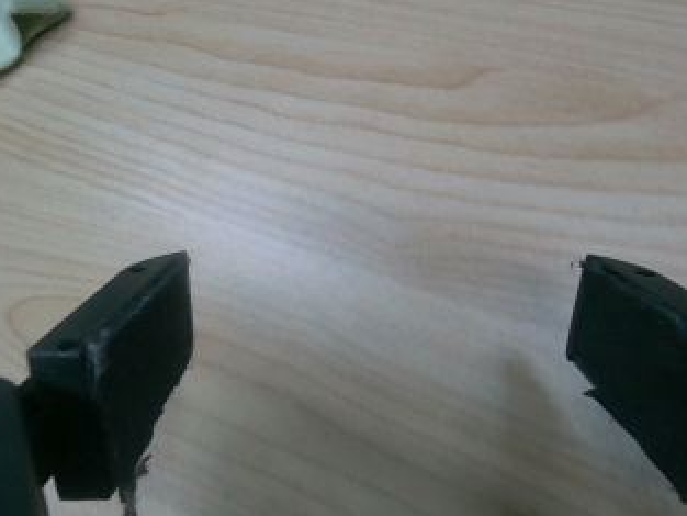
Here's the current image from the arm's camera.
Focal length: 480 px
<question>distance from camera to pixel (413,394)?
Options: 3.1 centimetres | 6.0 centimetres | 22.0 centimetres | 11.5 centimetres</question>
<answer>11.5 centimetres</answer>
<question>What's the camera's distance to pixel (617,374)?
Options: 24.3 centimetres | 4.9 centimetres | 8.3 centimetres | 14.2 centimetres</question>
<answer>8.3 centimetres</answer>
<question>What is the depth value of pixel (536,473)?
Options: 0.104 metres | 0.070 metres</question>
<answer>0.104 metres</answer>
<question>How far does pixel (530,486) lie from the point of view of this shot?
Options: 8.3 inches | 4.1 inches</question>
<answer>4.1 inches</answer>
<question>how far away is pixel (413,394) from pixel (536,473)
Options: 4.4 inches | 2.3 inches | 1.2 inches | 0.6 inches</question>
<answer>1.2 inches</answer>
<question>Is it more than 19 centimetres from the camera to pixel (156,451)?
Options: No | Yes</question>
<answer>No</answer>
